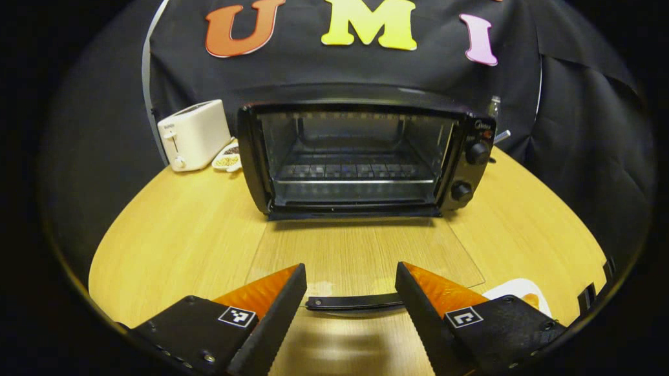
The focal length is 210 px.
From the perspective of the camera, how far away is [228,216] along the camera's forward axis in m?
0.292

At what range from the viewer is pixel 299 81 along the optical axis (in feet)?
1.837

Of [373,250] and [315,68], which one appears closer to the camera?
[373,250]

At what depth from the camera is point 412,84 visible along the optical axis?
56.7 centimetres

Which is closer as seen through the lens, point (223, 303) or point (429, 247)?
point (223, 303)

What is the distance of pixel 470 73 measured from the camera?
526 mm

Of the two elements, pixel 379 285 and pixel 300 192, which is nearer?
pixel 379 285

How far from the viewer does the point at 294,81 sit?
0.558 meters

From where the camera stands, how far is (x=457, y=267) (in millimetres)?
197

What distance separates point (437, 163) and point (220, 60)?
2.386 ft

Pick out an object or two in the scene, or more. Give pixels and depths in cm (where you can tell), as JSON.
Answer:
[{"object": "small dish", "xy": [227, 160], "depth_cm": 43.5}, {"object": "white toaster", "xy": [194, 134], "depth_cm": 37.8}, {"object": "white plate", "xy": [520, 291]}, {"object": "black electric oven", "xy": [359, 157]}]

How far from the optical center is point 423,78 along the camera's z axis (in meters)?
0.553

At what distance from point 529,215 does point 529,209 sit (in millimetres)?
23

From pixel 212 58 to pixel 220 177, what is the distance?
502 millimetres

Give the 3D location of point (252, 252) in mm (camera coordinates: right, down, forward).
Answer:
(-105, 92, 235)

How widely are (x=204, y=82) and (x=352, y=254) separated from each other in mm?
740

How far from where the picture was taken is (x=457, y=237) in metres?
0.237

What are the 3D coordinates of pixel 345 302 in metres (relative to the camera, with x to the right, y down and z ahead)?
(0.007, 0.117, 0.159)
